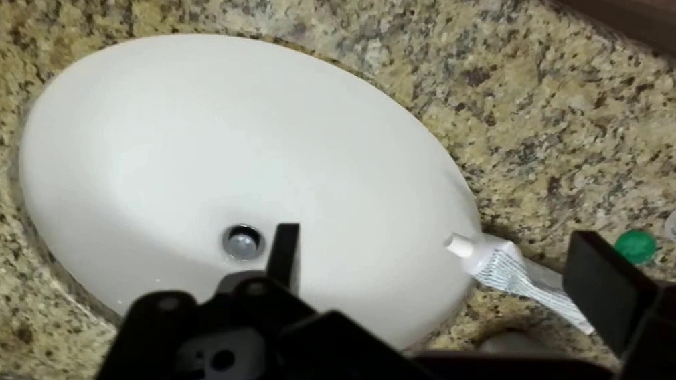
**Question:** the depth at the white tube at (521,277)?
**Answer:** 40.2 cm

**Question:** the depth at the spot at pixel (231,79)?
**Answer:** 37.0 cm

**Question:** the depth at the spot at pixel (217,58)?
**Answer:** 36.2 cm

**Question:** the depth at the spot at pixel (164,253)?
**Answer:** 47.5 cm

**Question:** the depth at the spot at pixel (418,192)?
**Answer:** 41.8 cm

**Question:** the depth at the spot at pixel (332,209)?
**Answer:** 43.7 cm

